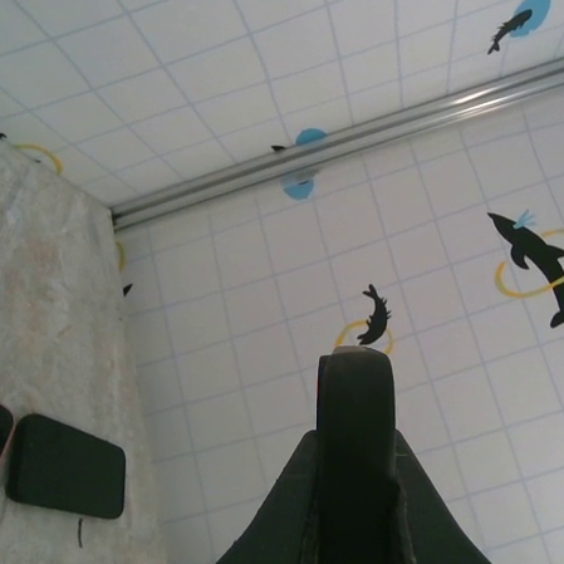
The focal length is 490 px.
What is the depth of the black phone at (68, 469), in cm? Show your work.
True size ~ 7.3 cm
Opposite edges: (61, 509), (76, 429)
Size in the image = sqrt((76 - 61)**2 + (509 - 429)**2) = 81 px
Distance from the camera = focal length * true size / size in the image = 490 * 7.3 / 81 = 44.2 cm
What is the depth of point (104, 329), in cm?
59.8
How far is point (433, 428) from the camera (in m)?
0.646
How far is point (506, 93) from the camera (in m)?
0.702
